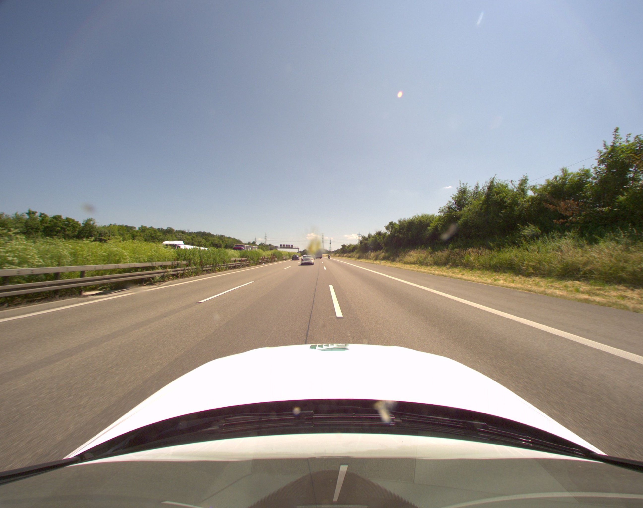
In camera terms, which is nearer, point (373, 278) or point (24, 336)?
point (24, 336)

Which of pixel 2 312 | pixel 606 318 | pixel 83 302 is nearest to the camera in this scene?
pixel 606 318

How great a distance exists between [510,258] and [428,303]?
445 inches

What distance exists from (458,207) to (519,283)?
18840 mm

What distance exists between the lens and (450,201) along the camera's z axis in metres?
28.2

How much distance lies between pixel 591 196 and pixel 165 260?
26.1m

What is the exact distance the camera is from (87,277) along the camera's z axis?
9540 millimetres

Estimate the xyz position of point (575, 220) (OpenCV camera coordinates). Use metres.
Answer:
(14.65, -1.84, 14.15)

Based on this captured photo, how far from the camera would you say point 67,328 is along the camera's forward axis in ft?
17.4

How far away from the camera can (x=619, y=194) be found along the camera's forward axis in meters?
13.0

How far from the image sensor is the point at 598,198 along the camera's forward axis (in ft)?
47.4

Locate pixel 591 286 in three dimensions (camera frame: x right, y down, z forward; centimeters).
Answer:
(1054, 131, 954)

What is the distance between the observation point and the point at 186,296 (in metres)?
9.23

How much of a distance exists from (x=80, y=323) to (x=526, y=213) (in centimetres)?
2449

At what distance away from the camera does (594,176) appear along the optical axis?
47.7 feet

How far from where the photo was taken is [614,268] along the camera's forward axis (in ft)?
31.0

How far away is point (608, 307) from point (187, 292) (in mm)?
13937

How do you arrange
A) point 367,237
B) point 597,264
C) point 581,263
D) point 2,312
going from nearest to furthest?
1. point 2,312
2. point 597,264
3. point 581,263
4. point 367,237

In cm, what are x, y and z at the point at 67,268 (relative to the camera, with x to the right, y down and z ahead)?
(-916, 55, 854)

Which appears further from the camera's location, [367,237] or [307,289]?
[367,237]

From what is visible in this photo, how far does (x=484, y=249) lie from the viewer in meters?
18.7

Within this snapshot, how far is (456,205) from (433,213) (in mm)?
7384

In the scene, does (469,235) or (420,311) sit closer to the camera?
(420,311)
